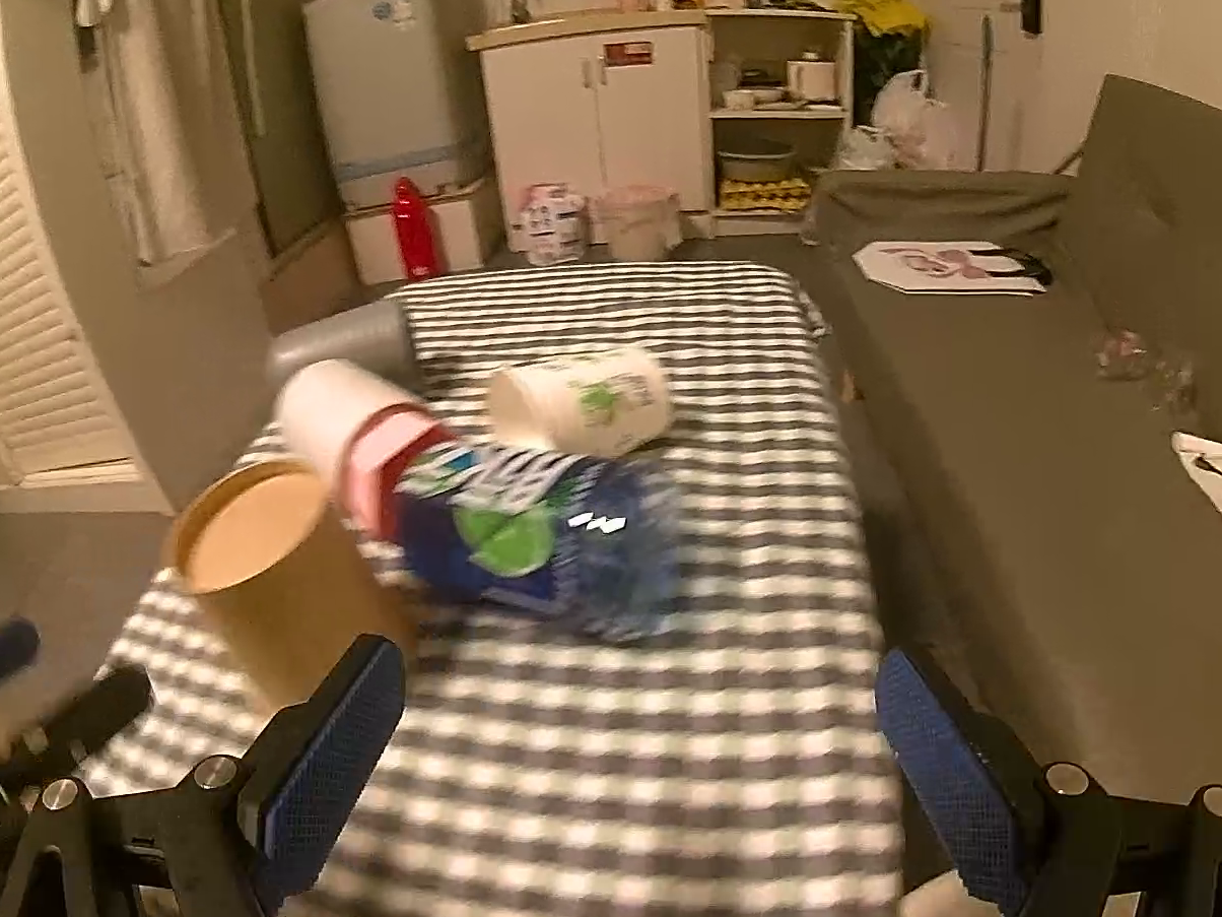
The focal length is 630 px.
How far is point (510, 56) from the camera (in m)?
1.618
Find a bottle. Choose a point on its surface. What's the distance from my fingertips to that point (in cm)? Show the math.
Where the fingertips would meet: pixel (648, 641), depth: about 12.9 cm
Bottle: pixel (572, 540), depth: about 21.6 cm
Forward = object depth - fingertip depth = 21.6 - 12.9 = 8.7 cm
Right of the fingertips: about -2.6 cm
Down from the fingertips: about -1.2 cm
Total distance = sqrt(forward^2 + right^2 + down^2) = sqrt(8.7^2 + (-2.6)^2 + (-1.2)^2) = 9.2 cm
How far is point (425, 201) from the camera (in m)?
1.816
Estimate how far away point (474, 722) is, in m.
0.224
